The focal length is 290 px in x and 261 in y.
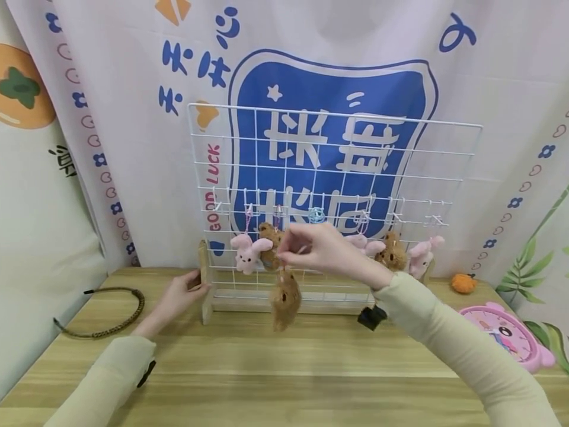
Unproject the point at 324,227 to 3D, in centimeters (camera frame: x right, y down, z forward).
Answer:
(5.3, 2.0, 37.1)

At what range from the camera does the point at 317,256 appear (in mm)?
362

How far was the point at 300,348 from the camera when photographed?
569 mm

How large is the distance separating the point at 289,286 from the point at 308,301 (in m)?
0.23

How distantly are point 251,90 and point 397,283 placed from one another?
44.4 centimetres

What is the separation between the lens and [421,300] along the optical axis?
321 millimetres

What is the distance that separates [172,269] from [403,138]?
66.4 centimetres

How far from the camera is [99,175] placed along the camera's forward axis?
0.67m

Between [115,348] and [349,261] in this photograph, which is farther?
[115,348]

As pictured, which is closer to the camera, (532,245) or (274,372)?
(274,372)

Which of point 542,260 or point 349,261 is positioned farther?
point 542,260

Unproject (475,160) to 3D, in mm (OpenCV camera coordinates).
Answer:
(398, -123, 571)

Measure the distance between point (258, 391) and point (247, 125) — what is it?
1.765 ft

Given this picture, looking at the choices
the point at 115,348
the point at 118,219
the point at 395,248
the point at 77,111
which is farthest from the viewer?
the point at 118,219

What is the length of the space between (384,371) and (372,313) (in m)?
0.26

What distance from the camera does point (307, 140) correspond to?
571 millimetres

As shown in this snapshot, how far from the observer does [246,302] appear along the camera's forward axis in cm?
64.1

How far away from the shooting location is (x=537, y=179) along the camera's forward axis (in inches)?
23.34

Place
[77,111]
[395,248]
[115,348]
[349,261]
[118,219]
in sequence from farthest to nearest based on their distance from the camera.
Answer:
[118,219]
[77,111]
[395,248]
[115,348]
[349,261]

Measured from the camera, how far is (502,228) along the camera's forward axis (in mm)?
673

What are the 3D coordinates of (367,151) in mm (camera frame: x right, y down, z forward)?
(163, -134, 550)

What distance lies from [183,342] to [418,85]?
2.300ft

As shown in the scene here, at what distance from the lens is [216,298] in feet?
2.12
